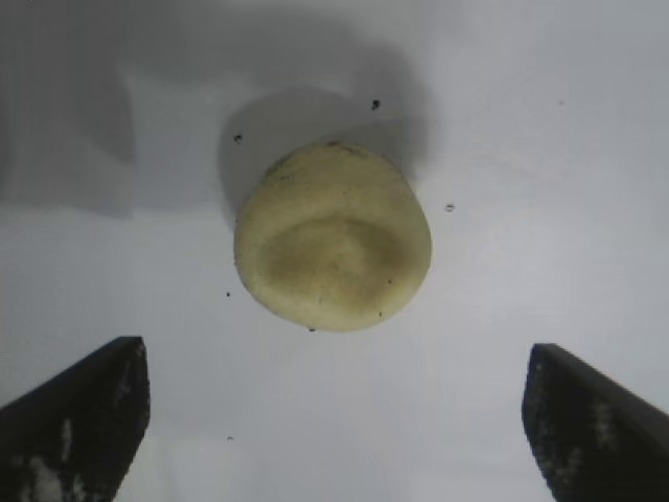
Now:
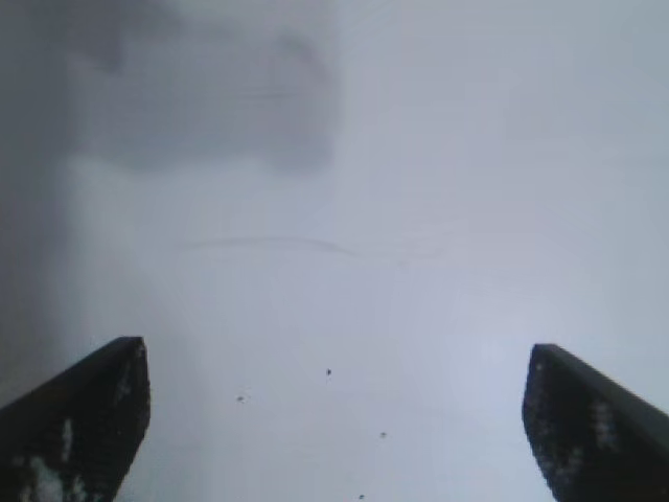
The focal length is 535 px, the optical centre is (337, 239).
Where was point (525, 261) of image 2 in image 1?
out of view
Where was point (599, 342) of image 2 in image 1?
out of view
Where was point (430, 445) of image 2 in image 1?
[526, 200]
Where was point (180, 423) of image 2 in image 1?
[152, 145]
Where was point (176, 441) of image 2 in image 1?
[146, 174]
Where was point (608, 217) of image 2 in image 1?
out of view
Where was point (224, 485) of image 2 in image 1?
[217, 244]
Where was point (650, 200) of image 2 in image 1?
out of view
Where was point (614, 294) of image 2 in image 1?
out of view
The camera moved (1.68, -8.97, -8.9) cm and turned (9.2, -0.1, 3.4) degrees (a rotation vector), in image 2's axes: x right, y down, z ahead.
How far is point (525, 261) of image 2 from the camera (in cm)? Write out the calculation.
In image 1: out of view, so can't triangulate
Depth by eye ≈ 25.6 cm
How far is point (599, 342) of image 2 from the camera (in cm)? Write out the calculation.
In image 1: out of view, so can't triangulate
Depth by eye ≈ 26.0 cm
